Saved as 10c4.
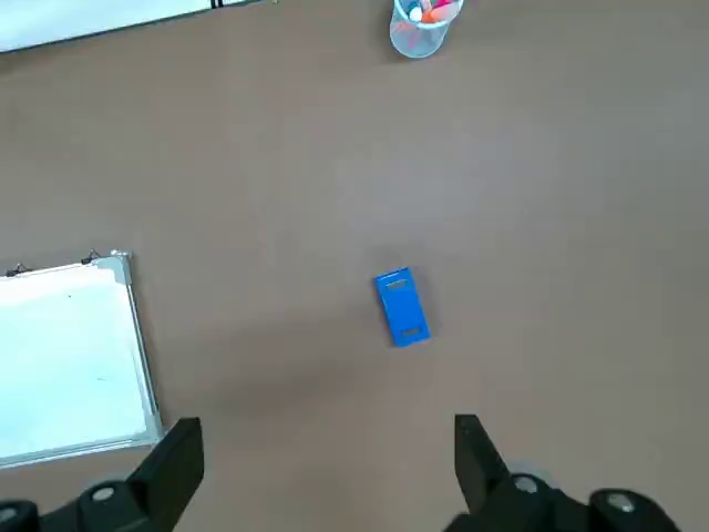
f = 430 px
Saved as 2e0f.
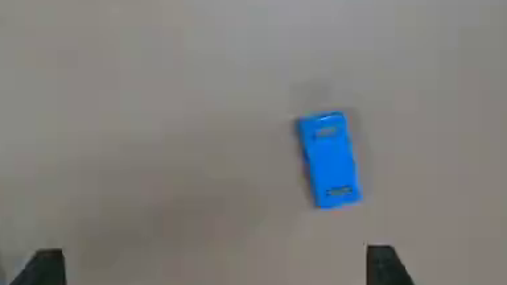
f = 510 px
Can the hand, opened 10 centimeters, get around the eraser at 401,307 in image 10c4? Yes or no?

yes

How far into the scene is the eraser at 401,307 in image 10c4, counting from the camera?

62.2 centimeters

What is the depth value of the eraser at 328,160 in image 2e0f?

59.5 centimeters

